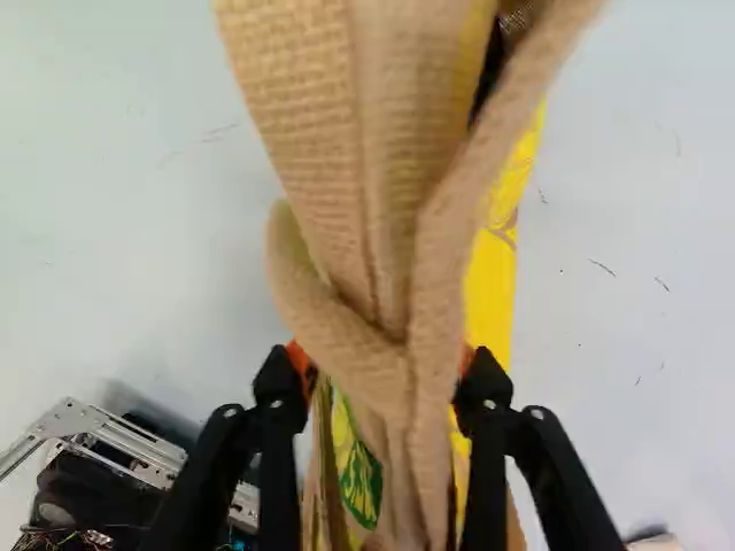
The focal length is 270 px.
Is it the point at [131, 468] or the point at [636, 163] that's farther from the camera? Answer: the point at [131, 468]
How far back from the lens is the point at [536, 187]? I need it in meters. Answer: approx. 0.297 m
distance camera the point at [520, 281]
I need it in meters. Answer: approx. 0.341 m
